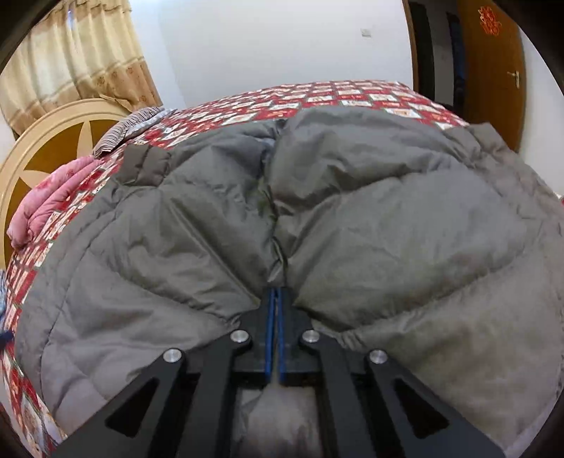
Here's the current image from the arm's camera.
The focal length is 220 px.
Nearer to camera: the spot at <230, 240>, or the striped pillow at <120, 130>?
Answer: spot at <230, 240>
How far is the spot at <258, 68> from me, looking through this camera? Use cm. Digits only.
Answer: 161.7
Estimate how far from the lens the spot at <243, 233> is. Use cm. Digits only.
Answer: 11.7
Find the depth of the spot at <208, 118>. Use cm. Digits only.
Answer: 65.4
What's the range from the camera to the spot at <141, 335>? Use cm. Digits only.
Answer: 8.7
If you stretched a string from the spot at <141, 335> straight to the striped pillow at <120, 130>, how long would it be? Use cm. Digits only.
Answer: 150.7
Which object, the spot at <385, 73> or the spot at <412, 106>, has more distance to the camera?
Answer: spot at <385, 73>
